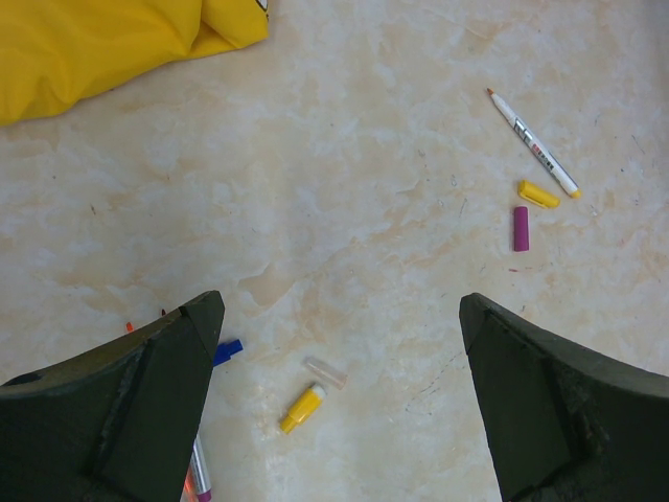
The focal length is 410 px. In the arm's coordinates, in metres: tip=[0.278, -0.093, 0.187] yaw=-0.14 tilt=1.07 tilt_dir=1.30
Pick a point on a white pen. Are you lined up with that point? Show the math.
White pen: pixel (535, 145)
Going straight down, the gripper lands at: (293, 317)
Error right in the picture ~ 0.229 m
Error up in the picture ~ 0.162 m
Picture right, in the arm's axes = (cos(yaw), sin(yaw)) = (cos(-0.14), sin(-0.14)) = (0.990, -0.140)
Picture up, in the arm's axes = (-sin(yaw), cos(yaw)) = (0.140, 0.990)
Move = error right * picture right + error up * picture up = 0.229 * (0.990, -0.140) + 0.162 * (0.140, 0.990) = (0.249, 0.128) m
New position = tip + move = (0.278, -0.093) + (0.249, 0.128) = (0.527, 0.035) m
Length of the move = sqrt(0.249**2 + 0.128**2) = 0.280 m
Lined up (within 0.02 m)? 0.280 >= 0.02, so no
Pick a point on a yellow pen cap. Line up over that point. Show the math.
Yellow pen cap: pixel (530, 192)
Going straight down, the gripper lands at: (293, 317)
Error right in the picture ~ 0.214 m
Error up in the picture ~ 0.113 m
Picture right, in the arm's axes = (cos(yaw), sin(yaw)) = (cos(-0.14), sin(-0.14)) = (0.990, -0.140)
Picture up, in the arm's axes = (-sin(yaw), cos(yaw)) = (0.140, 0.990)
Move = error right * picture right + error up * picture up = 0.214 * (0.990, -0.140) + 0.113 * (0.140, 0.990) = (0.228, 0.082) m
New position = tip + move = (0.278, -0.093) + (0.228, 0.082) = (0.506, -0.011) m
Length of the move = sqrt(0.228**2 + 0.082**2) = 0.242 m
Lined up before the move (within 0.02 m)? 0.242 >= 0.02, so no
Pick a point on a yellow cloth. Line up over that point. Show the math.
Yellow cloth: pixel (68, 51)
Going straight down, the gripper lands at: (293, 317)
Error right in the picture ~ -0.155 m
Error up in the picture ~ 0.168 m
Picture right, in the arm's axes = (cos(yaw), sin(yaw)) = (cos(-0.14), sin(-0.14)) = (0.990, -0.140)
Picture up, in the arm's axes = (-sin(yaw), cos(yaw)) = (0.140, 0.990)
Move = error right * picture right + error up * picture up = -0.155 * (0.990, -0.140) + 0.168 * (0.140, 0.990) = (-0.130, 0.188) m
New position = tip + move = (0.278, -0.093) + (-0.130, 0.188) = (0.148, 0.095) m
Length of the move = sqrt((-0.130)**2 + 0.188**2) = 0.229 m
Lined up before the move (within 0.02 m)? 0.229 >= 0.02, so no
